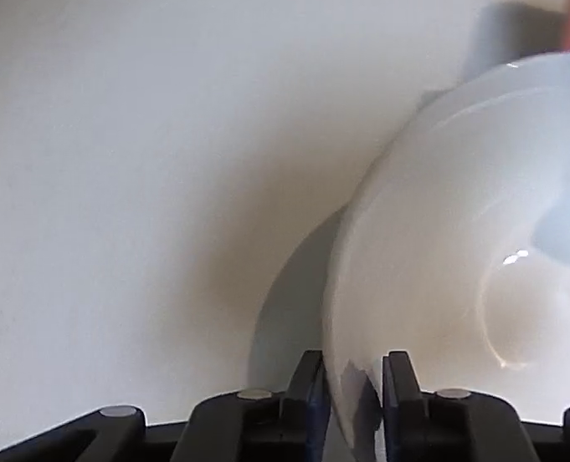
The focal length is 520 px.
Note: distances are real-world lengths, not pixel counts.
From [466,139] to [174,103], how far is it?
0.126m

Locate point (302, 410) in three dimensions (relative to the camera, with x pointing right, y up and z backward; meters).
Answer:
(0.003, -0.035, -0.101)

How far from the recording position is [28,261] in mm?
205

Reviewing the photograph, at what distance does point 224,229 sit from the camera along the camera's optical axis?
19.6cm

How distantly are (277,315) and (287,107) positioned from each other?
0.087m

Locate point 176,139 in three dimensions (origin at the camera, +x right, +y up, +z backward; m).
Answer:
(-0.045, 0.038, -0.219)

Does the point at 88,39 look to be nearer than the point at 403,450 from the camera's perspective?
No

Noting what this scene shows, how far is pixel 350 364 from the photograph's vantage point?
13.6 cm

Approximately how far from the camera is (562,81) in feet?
0.530

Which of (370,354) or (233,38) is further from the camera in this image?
(233,38)

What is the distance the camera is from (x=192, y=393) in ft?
0.565

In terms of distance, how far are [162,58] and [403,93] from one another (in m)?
0.114

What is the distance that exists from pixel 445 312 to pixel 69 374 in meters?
0.135

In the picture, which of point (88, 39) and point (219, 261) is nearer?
point (219, 261)

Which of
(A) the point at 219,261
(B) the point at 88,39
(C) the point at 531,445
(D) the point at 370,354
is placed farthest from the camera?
(B) the point at 88,39

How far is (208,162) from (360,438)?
12.7cm

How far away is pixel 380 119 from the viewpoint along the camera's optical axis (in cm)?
20.7

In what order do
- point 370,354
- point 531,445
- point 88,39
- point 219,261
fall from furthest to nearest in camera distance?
1. point 88,39
2. point 219,261
3. point 370,354
4. point 531,445

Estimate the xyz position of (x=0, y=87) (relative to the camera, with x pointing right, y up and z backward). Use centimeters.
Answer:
(-15.7, 7.7, -25.9)

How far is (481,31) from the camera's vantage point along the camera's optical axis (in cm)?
22.0

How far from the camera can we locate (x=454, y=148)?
16.9 centimetres

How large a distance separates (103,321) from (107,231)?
0.121 ft

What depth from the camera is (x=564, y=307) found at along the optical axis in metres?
0.178
